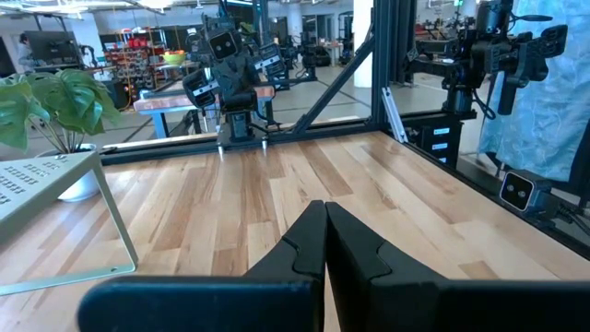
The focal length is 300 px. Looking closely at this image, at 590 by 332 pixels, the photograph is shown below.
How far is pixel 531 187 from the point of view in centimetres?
39.1

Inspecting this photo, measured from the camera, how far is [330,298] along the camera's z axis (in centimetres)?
27.7

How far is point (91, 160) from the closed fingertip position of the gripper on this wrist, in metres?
0.305

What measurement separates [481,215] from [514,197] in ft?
0.166

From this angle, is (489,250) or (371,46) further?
(371,46)

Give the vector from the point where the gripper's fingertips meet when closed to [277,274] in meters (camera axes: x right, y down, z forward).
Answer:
(-0.014, 0.002, -0.051)

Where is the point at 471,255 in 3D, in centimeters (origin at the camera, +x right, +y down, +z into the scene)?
(20.5, 10.3, 34.6)

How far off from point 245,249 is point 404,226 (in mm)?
219

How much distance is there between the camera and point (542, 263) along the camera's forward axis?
12.75 inches

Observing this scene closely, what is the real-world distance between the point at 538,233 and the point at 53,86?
0.711 meters

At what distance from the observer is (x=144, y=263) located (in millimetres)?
389

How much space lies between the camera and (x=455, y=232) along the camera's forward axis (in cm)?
38.9

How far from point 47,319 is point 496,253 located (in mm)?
507

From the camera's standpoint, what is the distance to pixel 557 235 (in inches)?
13.79

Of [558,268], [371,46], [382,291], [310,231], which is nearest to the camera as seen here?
[382,291]

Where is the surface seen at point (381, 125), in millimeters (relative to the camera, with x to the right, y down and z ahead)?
(233, -117, 821)

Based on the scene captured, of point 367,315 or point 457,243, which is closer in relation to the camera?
point 367,315

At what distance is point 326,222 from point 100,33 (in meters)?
4.158

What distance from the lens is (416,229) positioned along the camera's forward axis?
1.320 ft

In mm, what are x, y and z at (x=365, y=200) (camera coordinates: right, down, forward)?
(111, 52, 481)

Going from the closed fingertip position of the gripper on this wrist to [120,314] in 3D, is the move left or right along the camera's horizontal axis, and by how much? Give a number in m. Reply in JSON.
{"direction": "left", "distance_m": 0.031}

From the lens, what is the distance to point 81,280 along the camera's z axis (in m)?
0.370

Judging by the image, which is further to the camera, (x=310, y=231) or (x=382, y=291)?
(x=310, y=231)

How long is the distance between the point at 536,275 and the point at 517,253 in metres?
0.036

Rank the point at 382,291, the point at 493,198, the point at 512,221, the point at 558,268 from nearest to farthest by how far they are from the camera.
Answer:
the point at 382,291, the point at 558,268, the point at 512,221, the point at 493,198

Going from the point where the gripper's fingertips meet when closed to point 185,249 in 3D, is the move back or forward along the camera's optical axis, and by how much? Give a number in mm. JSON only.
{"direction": "forward", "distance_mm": 297}

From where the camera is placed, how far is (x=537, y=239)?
36.2cm
